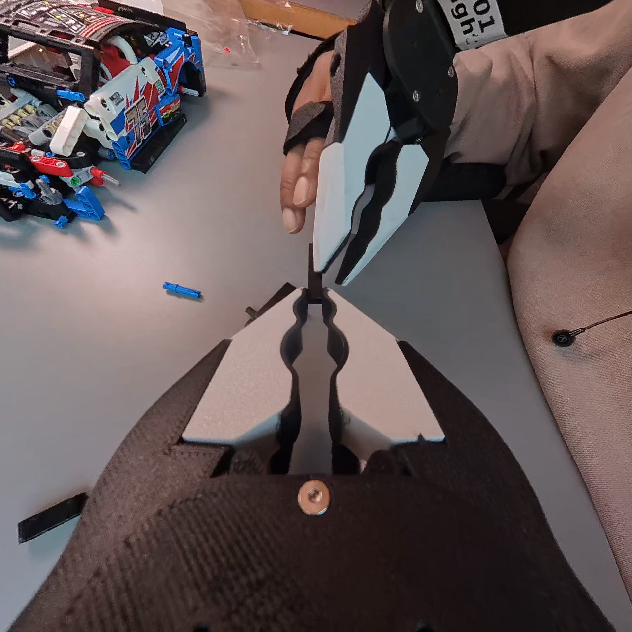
Find the depth of the race car near (85, 102). A rough figure will do. Say it as you would aloud.

one hundred ninety-eight millimetres

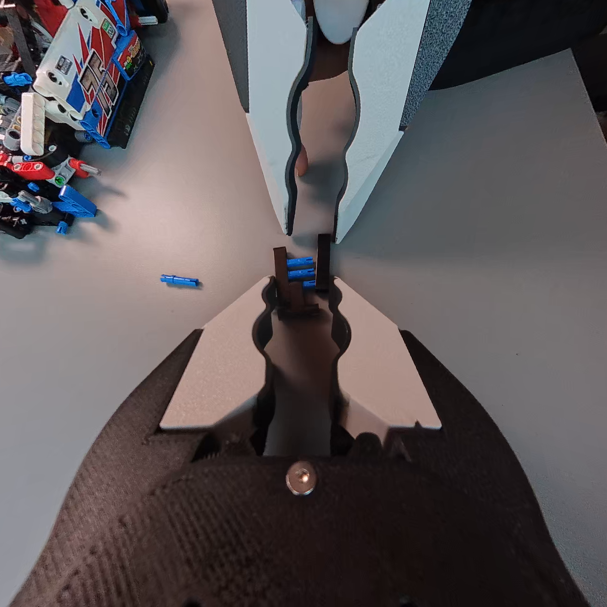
Find the depth of the model near (65, 98). A rough figure will do. Say it as you would aloud.

one hundred seventy-one millimetres

